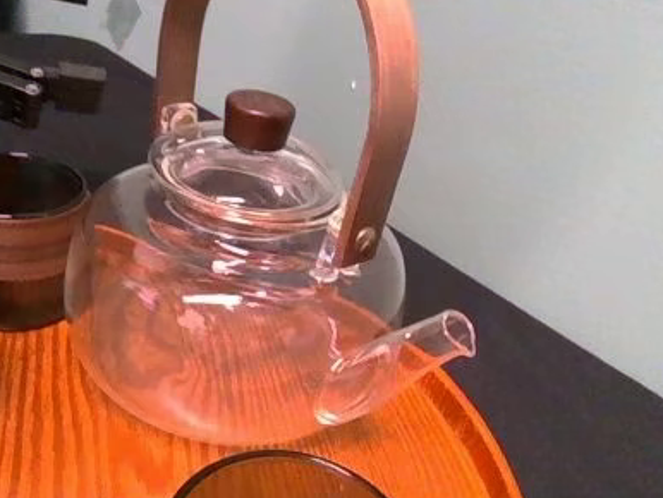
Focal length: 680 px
Of pixel (217, 95) and the tray at pixel (55, 471), the shallower in depth is the tray at pixel (55, 471).
Ranking pixel (279, 122) and pixel (603, 191) by depth, the farther comes out as pixel (603, 191).
The distance from the camera to pixel (127, 112) is 0.593 metres.
When pixel (507, 225) and pixel (188, 289) are compared by camera distance, the farther is pixel (507, 225).
The distance between the lens and pixel (419, 191) is 0.489 metres.
